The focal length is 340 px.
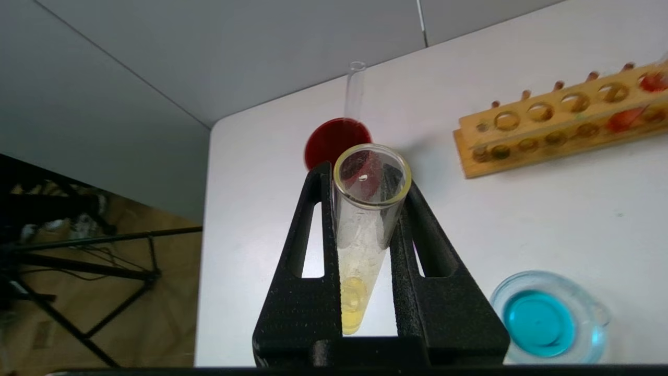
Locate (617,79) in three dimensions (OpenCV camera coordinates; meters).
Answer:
(0.264, -0.097, 0.307)

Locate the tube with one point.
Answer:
(365, 224)

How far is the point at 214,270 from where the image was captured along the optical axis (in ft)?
1.658

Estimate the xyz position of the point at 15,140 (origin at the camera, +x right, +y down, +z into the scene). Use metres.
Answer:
(-0.600, -0.085, 0.635)

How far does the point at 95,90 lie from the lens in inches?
20.72

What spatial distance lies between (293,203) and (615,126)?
392 millimetres

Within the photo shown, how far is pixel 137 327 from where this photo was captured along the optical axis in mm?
1537

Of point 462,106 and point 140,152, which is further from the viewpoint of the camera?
point 140,152

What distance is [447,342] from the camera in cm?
6.6

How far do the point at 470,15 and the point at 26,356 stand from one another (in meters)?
2.485

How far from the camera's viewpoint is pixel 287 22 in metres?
0.442

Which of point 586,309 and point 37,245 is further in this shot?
point 37,245

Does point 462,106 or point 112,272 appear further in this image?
point 112,272

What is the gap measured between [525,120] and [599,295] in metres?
0.183

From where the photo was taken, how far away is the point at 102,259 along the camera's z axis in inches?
69.03

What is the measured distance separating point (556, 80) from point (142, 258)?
181.6cm

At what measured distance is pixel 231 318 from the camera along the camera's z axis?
0.464 m

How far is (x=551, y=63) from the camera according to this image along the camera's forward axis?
0.423 meters
